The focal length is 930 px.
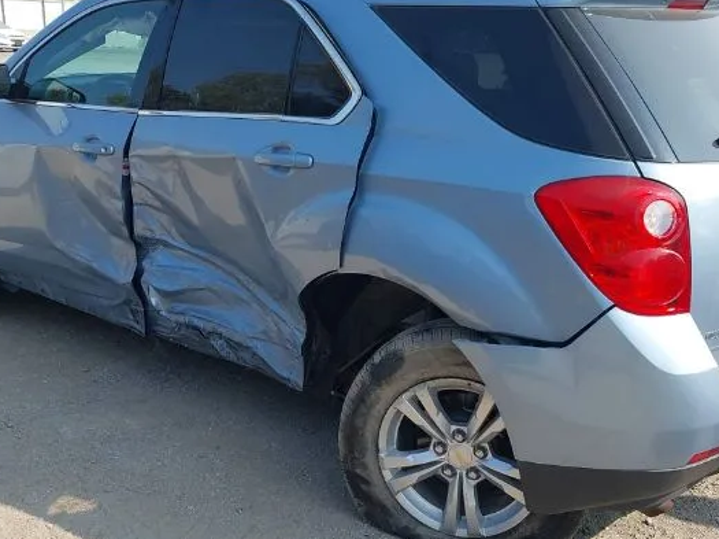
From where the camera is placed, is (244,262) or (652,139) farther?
(244,262)

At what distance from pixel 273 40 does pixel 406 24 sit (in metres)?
0.63

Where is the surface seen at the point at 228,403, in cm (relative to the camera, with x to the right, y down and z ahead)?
(-58, 59, 413)

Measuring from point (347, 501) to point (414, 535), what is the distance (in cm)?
36

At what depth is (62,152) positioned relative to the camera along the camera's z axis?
4.12m

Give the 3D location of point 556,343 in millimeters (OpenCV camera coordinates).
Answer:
(556, 208, 2620)

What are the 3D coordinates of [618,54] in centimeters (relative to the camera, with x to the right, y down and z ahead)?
(76, -63, 271)

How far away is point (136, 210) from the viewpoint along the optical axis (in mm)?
3868

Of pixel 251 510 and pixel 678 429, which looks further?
pixel 251 510

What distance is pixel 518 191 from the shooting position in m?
2.64

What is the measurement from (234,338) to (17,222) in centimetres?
152

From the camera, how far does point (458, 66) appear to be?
2893 mm

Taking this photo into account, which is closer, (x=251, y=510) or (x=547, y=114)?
(x=547, y=114)

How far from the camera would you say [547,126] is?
8.74ft

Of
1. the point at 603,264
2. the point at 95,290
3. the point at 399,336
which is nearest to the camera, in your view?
the point at 603,264

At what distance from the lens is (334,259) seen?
3094 millimetres

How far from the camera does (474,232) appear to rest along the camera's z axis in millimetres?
2724

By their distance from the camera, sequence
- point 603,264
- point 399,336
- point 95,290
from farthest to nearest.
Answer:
point 95,290, point 399,336, point 603,264

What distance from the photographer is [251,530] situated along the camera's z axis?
3.19 meters

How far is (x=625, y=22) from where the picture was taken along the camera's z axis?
2.81m

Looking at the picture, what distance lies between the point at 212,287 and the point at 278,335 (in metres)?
0.38

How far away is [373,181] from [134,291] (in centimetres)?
146

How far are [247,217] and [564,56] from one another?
4.32 feet
